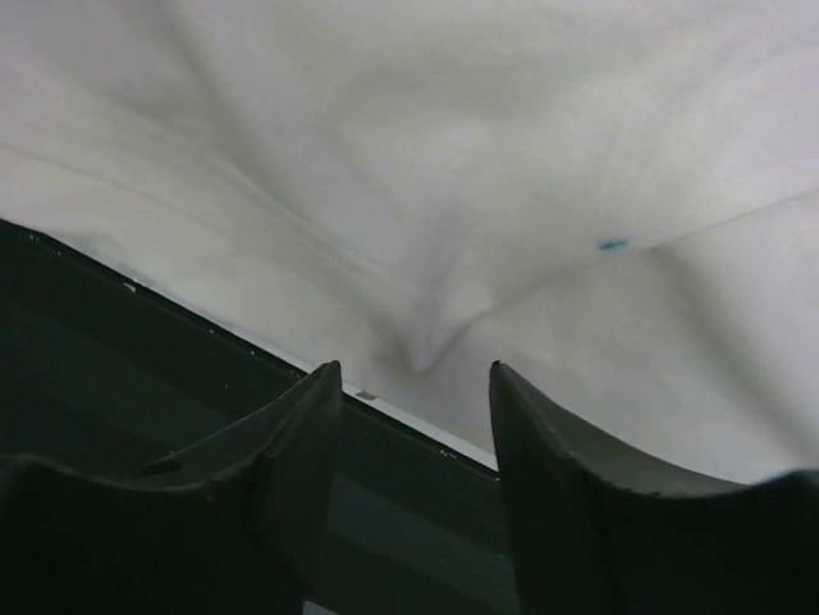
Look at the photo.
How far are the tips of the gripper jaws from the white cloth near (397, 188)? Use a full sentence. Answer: The white cloth near (397, 188) sits 0.058 metres from the gripper's fingertips.
